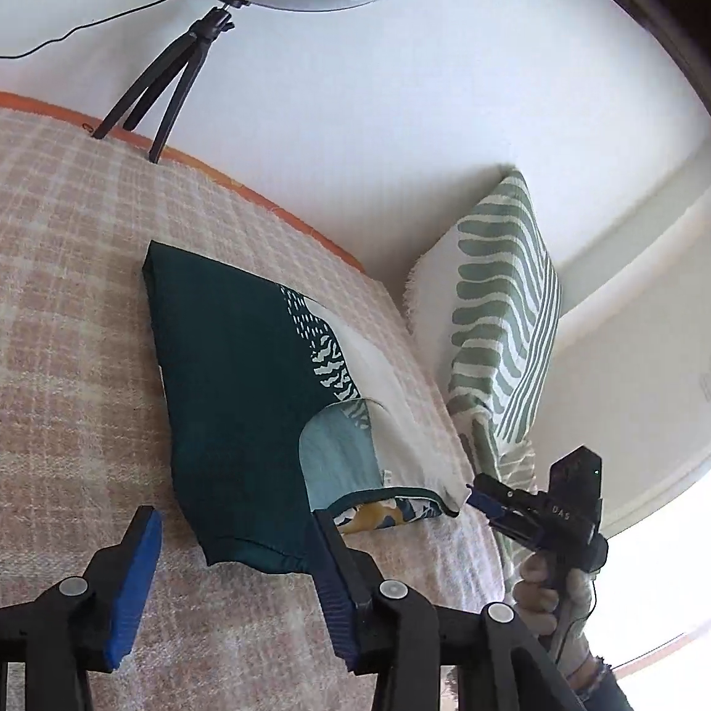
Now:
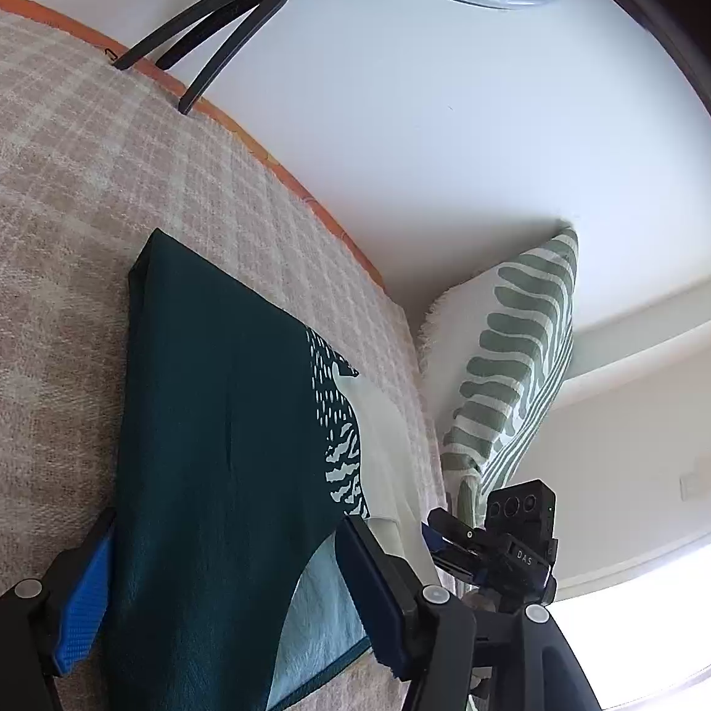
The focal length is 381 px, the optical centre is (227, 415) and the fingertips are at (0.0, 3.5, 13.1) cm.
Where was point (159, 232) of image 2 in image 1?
[155, 242]
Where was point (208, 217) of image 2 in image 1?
[189, 232]
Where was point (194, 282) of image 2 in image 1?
[184, 263]
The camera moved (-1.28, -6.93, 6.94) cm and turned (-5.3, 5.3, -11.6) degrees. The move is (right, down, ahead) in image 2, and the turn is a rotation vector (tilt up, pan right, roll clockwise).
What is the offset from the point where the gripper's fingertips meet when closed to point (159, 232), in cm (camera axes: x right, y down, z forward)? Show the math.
Same point in image 1: (155, 242)
Lens distortion: too large to triangulate
Estimated depth: about 15.4 cm
Right of the camera: about -3.1 cm
Down from the camera: about -8.2 cm
From the fingertips = (right, down, depth) - fingertips = (-3.1, -8.2, 15.4) - (0.0, 3.5, 13.1) = (-3.1, -11.7, 2.3) cm
Between the fingers? no
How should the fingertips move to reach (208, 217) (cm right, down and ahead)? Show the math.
Same point in image 1: (189, 232)
Lens distortion: too large to triangulate
Estimated depth: about 21.5 cm
Right of the camera: about -1.2 cm
Down from the camera: about -12.4 cm
From the fingertips = (right, down, depth) - fingertips = (-1.2, -12.4, 21.5) - (0.0, 3.5, 13.1) = (-1.2, -15.9, 8.4) cm
Between the fingers? no
